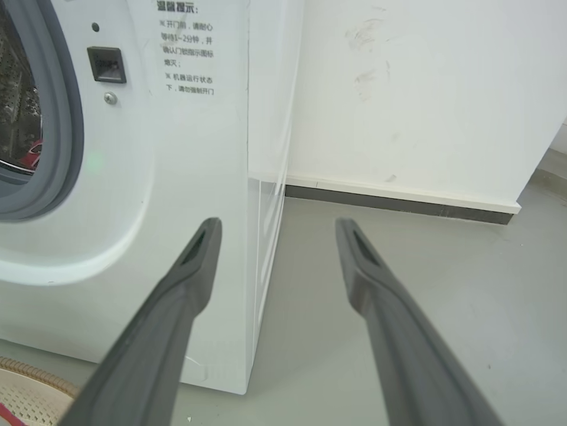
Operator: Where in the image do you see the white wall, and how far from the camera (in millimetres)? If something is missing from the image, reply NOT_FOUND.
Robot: (417, 89), 715 millimeters
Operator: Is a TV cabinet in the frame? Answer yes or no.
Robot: no
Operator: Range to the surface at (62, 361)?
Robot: 475 millimeters
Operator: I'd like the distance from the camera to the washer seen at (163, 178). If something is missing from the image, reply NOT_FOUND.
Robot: 213 millimeters
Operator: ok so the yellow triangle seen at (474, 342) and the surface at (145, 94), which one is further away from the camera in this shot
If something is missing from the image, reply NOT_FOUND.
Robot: NOT_FOUND
